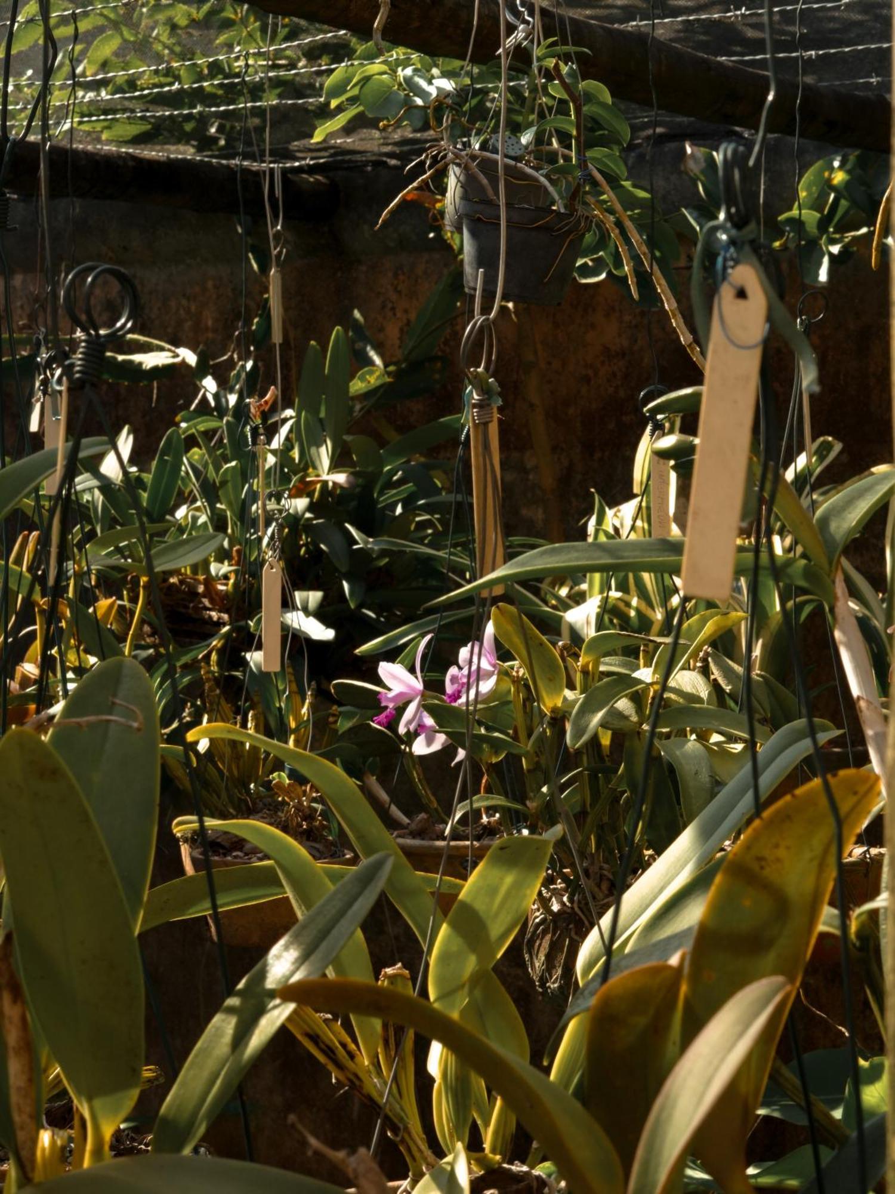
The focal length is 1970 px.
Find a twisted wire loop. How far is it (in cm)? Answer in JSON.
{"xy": [90, 321], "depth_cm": 101.2}
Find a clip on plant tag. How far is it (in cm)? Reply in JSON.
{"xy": [724, 434], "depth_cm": 80.5}
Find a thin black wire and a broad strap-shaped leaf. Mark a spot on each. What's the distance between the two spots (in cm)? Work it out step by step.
Thin black wire: pixel (179, 720), depth ≈ 103.8 cm
Broad strap-shaped leaf: pixel (758, 938), depth ≈ 90.9 cm
Difference across the image ≈ 29.9 cm
Depth difference = 103.8 - 90.9 = 12.9 cm
Straight-line distance = sqrt(difference across the image^2 + depth difference^2) = sqrt(29.9^2 + 12.9^2) = 32.6 cm
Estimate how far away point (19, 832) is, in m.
0.94
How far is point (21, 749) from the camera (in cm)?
94.3
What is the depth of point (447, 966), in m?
1.06
